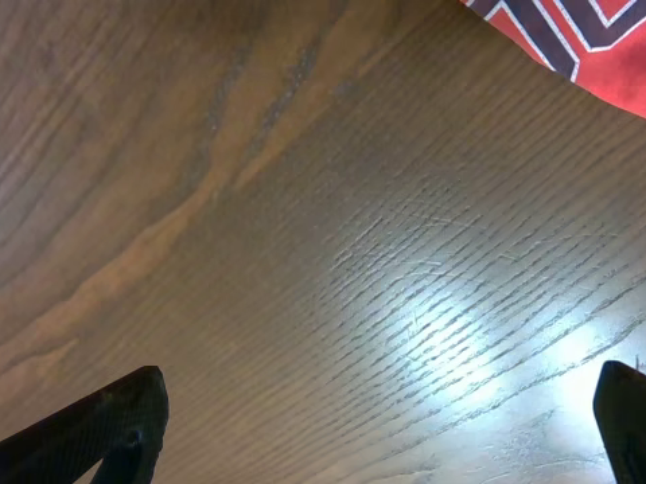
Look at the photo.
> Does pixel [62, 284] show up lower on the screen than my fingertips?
no
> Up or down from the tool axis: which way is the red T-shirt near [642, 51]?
up
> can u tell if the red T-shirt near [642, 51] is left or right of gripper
right
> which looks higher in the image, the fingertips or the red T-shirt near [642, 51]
the red T-shirt near [642, 51]
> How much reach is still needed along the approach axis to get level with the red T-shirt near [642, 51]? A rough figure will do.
0.10 metres
